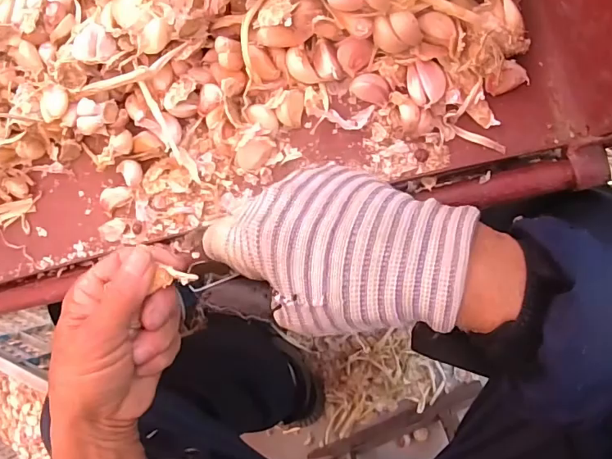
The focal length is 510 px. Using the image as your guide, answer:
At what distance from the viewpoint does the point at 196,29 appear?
30.0 cm

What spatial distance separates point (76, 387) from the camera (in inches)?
9.38

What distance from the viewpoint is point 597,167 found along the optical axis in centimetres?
27.0

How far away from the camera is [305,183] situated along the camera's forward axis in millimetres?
240

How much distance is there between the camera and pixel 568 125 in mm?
286

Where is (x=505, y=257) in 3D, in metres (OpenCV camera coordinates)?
(0.092, 0.011, 0.218)

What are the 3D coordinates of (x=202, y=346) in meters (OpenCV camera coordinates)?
(-0.116, 0.134, 0.558)

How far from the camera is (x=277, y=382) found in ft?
2.090

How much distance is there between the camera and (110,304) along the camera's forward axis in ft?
0.825

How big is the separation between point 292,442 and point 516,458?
1.709 ft

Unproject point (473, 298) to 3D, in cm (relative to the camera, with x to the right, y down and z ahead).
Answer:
(7.4, 2.8, 21.1)

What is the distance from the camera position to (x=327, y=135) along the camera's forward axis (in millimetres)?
322

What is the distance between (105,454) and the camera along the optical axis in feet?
0.850
